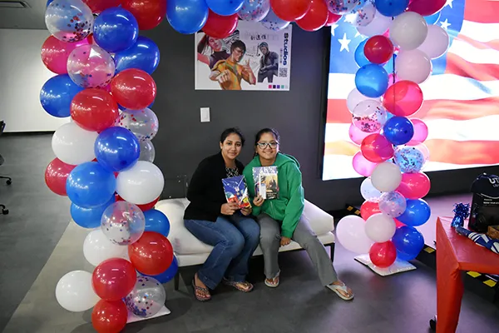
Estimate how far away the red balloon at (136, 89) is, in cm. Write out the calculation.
Edges: (110, 89), (156, 89)
True size ≈ 23.4 cm
Apparent size = 156 − 110 = 46 px
Focal length ≈ 400 px
Distance = focal length × true size ÷ apparent size = 400 × 23.4 ÷ 46 = 203.5 cm
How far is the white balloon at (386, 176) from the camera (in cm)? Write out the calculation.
Edges: (370, 176), (401, 176)
True size ≈ 21.7 cm
Apparent size = 401 − 370 = 31 px
Distance = focal length × true size ÷ apparent size = 400 × 21.7 ÷ 31 = 280.0 cm
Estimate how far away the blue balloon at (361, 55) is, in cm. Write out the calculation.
Edges: (360, 41), (363, 66)
True size ≈ 18.1 cm
Apparent size = √((363 − 360)² + (66 − 41)²) = 25 px
Distance = focal length × true size ÷ apparent size = 400 × 18.1 ÷ 25 = 289.6 cm
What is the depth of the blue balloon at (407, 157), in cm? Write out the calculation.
Edges: (393, 160), (425, 160)
True size ≈ 22.3 cm
Apparent size = 425 − 393 = 32 px
Distance = focal length × true size ÷ apparent size = 400 × 22.3 ÷ 32 = 278.8 cm
